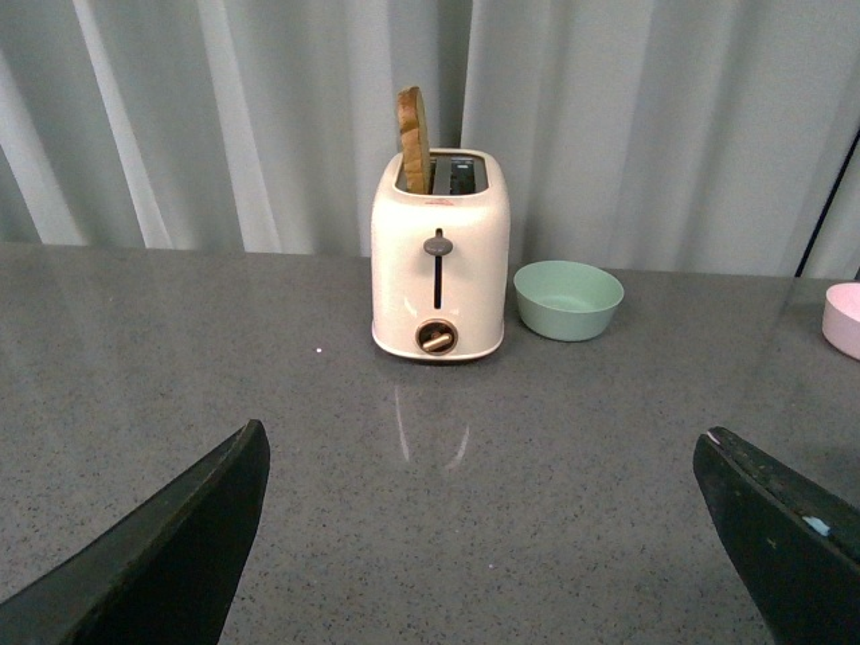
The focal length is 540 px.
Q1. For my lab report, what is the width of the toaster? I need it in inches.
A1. ~4.8 in.

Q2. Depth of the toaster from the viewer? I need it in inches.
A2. ~17.6 in.

